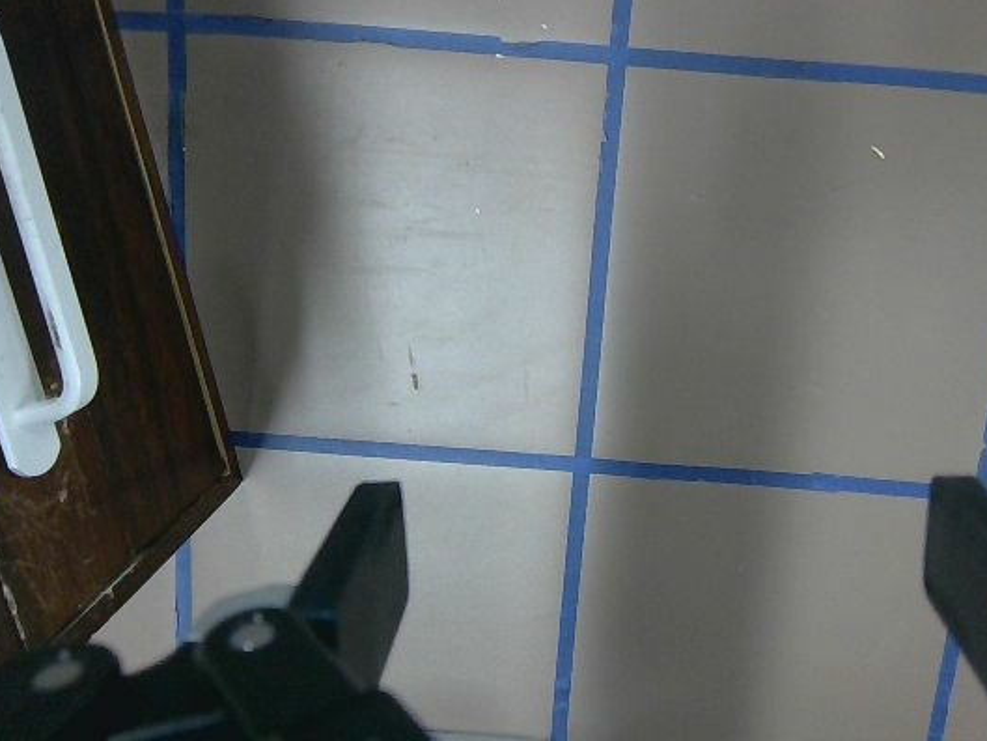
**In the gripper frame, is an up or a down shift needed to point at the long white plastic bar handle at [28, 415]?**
down

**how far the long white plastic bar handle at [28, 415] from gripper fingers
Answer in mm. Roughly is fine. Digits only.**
289

